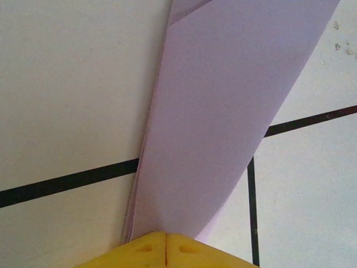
For this image, determine the depth of the folded paper @ (234, 108). Measure in m.
0.108 m

Depth estimate for the surface at (156, 231), please. Measure in m.
0.092 m

From this vantage point, how far off is the surface at (279, 104) in m?
0.123 m

Give me the direct distance from the surface at (156, 231) to the folded paper @ (234, 108). Measure in m.
0.051 m

is the surface at (327, 235) more distant from the lens than the surface at (137, 112)
Return a boolean.
True

Distance between the surface at (159, 166) and the surface at (279, 104) please
Measure in m.
0.061 m

Check: the surface at (235, 2) nearer than 0.05 m to camera? Return a boolean.
False

For this image, determine the depth of the surface at (211, 214). Measure in m.
0.106 m

